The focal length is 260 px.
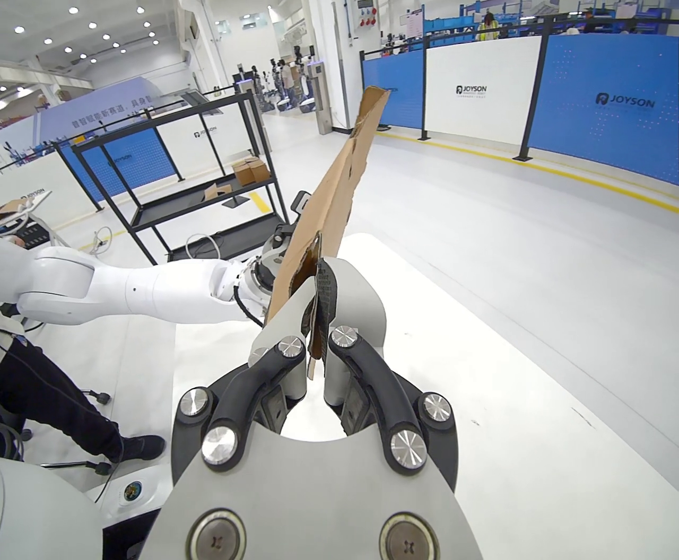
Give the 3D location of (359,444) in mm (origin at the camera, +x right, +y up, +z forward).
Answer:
(8, -43, 62)

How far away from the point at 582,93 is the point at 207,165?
167.45 inches

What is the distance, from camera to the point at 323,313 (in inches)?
4.19

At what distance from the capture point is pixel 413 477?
5.5 centimetres

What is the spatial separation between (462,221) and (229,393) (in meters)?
2.010

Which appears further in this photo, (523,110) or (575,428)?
(523,110)

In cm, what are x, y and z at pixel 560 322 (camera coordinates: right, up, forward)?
(105.7, -22.6, 106.6)

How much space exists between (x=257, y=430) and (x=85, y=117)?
5131 millimetres

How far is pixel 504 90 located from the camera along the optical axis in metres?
2.194

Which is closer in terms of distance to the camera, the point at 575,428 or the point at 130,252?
the point at 575,428

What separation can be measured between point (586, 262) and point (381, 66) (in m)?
3.337

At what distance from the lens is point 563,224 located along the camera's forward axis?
152.3cm

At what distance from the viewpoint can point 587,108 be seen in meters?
1.731

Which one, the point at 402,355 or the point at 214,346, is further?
the point at 214,346

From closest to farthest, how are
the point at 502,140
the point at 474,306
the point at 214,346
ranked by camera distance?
the point at 214,346 → the point at 474,306 → the point at 502,140

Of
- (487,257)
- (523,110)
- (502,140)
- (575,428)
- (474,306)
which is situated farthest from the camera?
(502,140)

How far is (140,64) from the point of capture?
4.009m

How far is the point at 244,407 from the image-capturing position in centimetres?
6.7

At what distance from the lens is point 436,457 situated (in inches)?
2.37

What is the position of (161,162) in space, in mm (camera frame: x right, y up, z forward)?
(-2225, 1487, 3423)

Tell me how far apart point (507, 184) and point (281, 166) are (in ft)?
8.428

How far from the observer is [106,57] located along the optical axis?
3771 millimetres

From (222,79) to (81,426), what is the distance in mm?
5241
